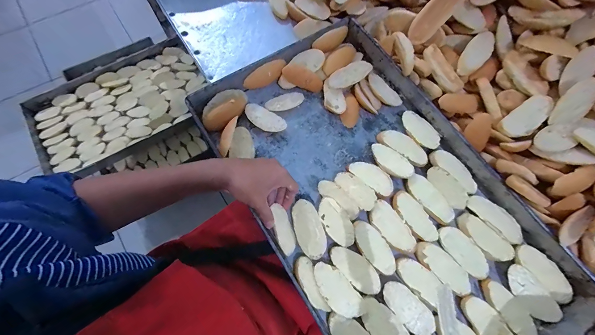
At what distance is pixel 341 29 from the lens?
50.1 centimetres

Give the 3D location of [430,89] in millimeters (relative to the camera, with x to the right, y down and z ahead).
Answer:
(235, -138, 452)

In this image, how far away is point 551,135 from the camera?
1.284ft

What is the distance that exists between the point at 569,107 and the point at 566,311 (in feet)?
1.01

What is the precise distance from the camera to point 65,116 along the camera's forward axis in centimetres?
92.9

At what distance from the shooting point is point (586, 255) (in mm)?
369

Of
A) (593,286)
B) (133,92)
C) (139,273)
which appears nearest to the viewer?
(139,273)

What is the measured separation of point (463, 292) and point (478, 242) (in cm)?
8.2

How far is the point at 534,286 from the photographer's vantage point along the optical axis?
14.93 inches

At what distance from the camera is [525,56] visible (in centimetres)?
42.9

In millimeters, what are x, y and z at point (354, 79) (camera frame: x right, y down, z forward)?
(110, -170, 492)

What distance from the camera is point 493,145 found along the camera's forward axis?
0.42m

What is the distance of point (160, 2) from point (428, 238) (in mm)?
730

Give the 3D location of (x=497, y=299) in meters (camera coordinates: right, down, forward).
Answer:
(0.298, 0.197, 0.382)

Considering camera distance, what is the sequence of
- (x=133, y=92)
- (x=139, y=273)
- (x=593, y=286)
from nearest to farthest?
(x=139, y=273), (x=593, y=286), (x=133, y=92)

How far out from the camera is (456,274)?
0.39m

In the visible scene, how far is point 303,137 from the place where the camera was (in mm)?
479

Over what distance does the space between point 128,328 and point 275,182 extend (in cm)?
22.4

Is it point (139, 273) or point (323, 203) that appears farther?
point (323, 203)

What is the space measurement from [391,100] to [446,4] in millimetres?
170

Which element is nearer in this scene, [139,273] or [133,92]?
[139,273]

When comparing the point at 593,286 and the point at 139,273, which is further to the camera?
the point at 593,286

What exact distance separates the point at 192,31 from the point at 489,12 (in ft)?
1.89
